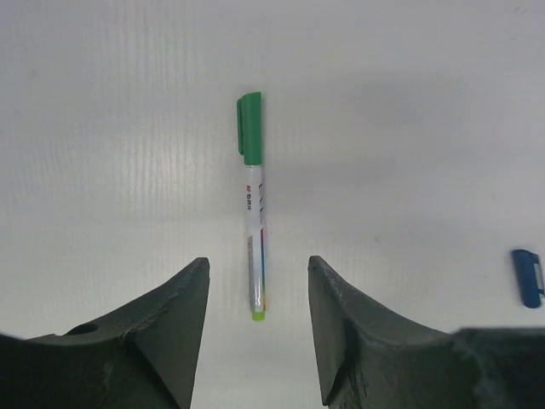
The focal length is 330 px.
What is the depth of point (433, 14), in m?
0.19
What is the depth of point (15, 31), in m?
0.18
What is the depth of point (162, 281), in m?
0.21
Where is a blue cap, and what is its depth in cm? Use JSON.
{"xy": [526, 262], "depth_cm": 21.8}
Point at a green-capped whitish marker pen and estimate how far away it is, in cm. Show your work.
Position in the image: (249, 106)
Endpoints: (248, 94), (253, 319)
Size in the image = sqrt((253 - 248)^2 + (319 - 94)^2) = 225 px
Physical size: about 14.0 cm
Depth = focal length * physical size / size in the image = 330 * 14.0 / 225 = 20.5 cm
